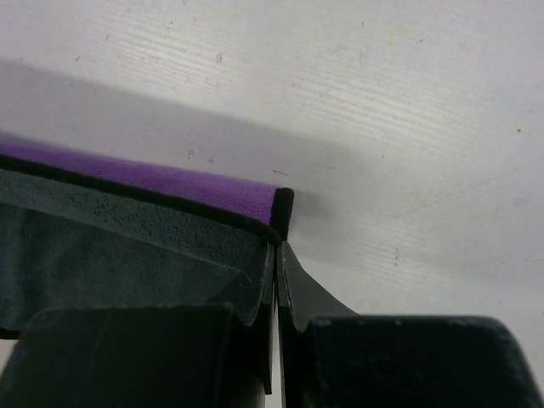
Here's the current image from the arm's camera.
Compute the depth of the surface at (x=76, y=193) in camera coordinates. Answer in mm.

220 mm.

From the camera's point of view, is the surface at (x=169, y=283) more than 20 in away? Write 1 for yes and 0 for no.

0

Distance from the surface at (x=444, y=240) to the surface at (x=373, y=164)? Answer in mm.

67 mm.

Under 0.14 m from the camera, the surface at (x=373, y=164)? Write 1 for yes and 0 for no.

0

